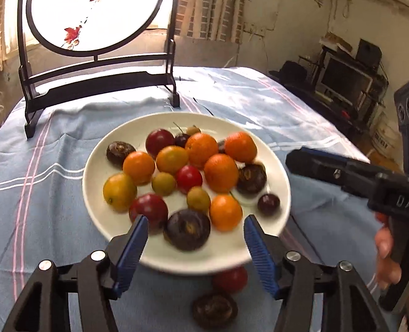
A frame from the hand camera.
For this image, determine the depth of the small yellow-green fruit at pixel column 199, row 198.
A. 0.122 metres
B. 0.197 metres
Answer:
B. 0.197 metres
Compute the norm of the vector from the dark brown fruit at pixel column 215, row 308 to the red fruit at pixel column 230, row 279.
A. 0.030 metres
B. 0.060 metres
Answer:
A. 0.030 metres
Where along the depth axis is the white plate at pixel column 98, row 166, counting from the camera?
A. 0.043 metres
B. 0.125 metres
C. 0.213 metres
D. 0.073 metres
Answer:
C. 0.213 metres
